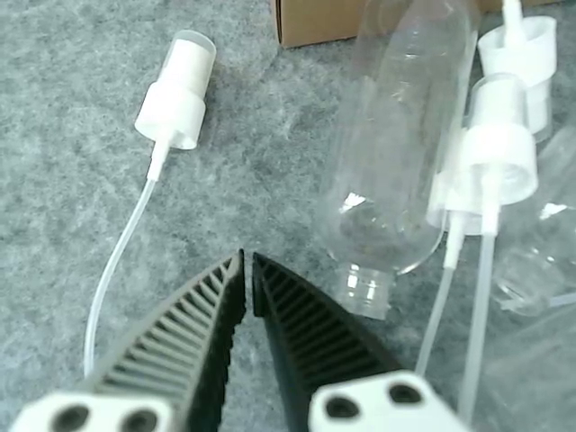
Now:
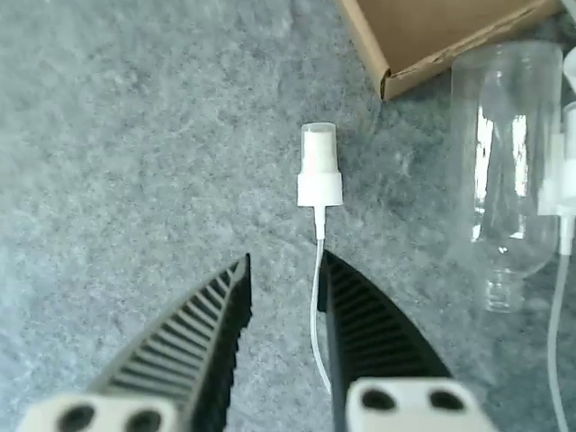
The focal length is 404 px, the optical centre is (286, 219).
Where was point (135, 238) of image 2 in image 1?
out of view
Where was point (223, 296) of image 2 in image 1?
on the gripper
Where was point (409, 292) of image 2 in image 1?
hidden
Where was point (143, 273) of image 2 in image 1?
out of view
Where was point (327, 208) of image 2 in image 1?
[176, 151]
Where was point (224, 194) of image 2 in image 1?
[48, 102]
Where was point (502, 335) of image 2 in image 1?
hidden
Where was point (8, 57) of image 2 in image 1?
out of view
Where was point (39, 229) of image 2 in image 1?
out of view
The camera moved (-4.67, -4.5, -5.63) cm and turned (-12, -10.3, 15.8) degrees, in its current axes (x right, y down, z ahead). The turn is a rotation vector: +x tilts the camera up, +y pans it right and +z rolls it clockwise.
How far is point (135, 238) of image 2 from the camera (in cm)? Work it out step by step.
In image 1: out of view, so can't triangulate
Estimated depth ≈ 24.1 cm
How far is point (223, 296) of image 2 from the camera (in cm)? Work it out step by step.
In image 1: it moves with the camera, so can't triangulate
Estimated depth ≈ 11.0 cm
